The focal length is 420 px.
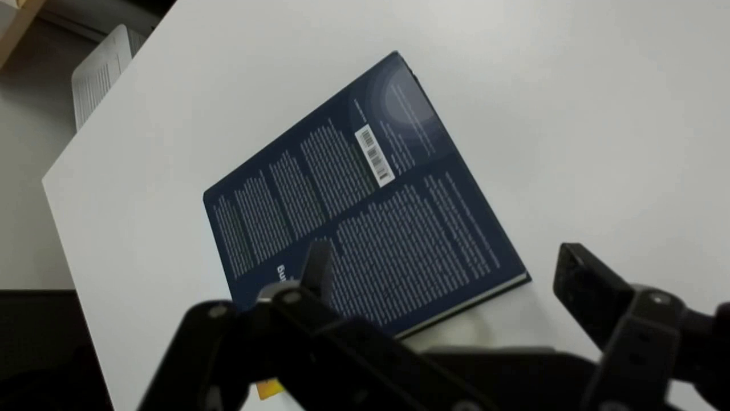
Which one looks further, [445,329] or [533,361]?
[445,329]

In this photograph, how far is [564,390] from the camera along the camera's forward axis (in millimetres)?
85

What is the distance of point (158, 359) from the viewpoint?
1.540ft

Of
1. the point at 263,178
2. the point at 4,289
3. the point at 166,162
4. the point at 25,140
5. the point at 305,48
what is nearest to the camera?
the point at 263,178

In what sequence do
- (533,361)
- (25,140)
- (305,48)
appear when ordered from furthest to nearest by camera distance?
(25,140)
(305,48)
(533,361)

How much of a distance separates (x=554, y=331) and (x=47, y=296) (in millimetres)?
921

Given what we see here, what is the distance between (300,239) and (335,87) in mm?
164

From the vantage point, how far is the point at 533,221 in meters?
0.31

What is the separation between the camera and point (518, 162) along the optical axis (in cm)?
32.7

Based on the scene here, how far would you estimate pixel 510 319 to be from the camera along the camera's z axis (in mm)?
310

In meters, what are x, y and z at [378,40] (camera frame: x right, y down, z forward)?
(0.011, -0.163, 0.408)

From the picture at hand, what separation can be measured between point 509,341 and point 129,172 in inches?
20.02

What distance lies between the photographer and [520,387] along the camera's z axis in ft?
0.28

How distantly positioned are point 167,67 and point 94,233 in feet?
0.80

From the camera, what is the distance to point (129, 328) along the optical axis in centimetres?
50.1

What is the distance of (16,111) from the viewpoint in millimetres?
1053

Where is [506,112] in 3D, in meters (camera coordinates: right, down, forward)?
(0.113, -0.077, 0.338)

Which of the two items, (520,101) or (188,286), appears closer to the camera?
(520,101)

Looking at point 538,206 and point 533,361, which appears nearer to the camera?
point 533,361

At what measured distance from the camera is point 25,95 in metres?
1.10

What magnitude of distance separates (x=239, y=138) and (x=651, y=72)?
1.269ft

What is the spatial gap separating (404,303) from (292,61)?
295mm

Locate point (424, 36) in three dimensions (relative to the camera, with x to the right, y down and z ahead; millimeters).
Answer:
(53, -158, 385)
